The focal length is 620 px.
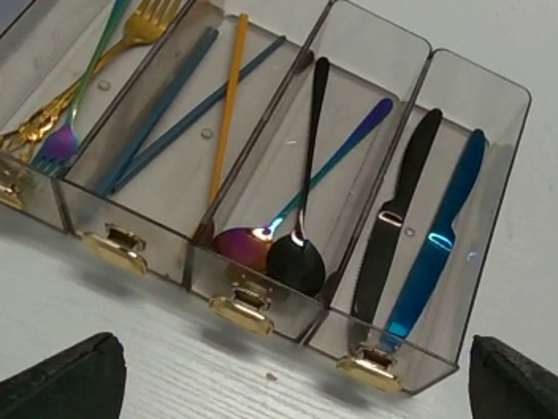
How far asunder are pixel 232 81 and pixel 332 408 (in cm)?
24.3

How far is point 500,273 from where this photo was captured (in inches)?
17.11

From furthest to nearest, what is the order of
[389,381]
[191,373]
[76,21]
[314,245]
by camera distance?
[76,21] > [314,245] > [191,373] > [389,381]

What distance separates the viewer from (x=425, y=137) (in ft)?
1.561

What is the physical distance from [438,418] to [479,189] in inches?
7.08

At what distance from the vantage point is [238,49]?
48.3cm

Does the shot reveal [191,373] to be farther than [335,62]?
No

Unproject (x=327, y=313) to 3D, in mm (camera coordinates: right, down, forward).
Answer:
(26, 56, 333)

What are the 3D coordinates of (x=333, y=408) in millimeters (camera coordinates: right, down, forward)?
(33, 121, 366)

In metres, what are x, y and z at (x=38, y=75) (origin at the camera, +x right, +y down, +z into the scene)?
(-0.162, -0.089, 0.442)

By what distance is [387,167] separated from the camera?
0.451 metres

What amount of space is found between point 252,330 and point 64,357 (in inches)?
9.15

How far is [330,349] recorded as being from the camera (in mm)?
368

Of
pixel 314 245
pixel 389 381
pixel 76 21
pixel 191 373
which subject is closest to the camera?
pixel 389 381

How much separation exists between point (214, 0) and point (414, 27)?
6.89 inches

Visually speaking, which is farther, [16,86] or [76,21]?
[76,21]

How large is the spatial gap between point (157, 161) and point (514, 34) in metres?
0.342

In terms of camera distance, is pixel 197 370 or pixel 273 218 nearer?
pixel 197 370

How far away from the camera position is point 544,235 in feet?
1.504

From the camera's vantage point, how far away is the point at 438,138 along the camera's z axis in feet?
1.581

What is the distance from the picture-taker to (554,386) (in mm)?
100

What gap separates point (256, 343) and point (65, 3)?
28.0cm

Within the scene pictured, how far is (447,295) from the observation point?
0.418 m
